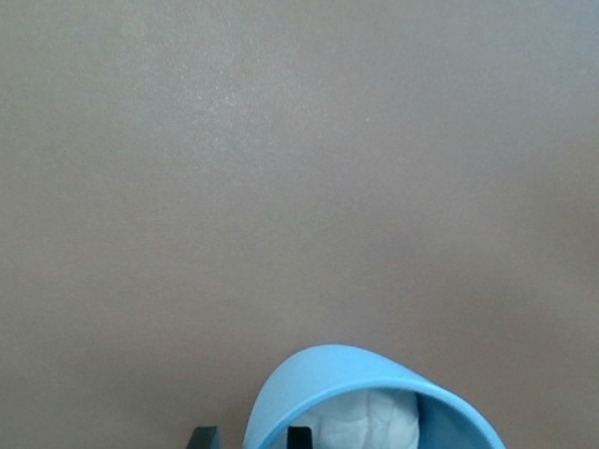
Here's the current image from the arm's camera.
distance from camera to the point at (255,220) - 0.24 m
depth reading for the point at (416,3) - 0.25 m
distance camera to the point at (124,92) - 0.23 m
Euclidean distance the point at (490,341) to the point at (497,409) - 0.03 m
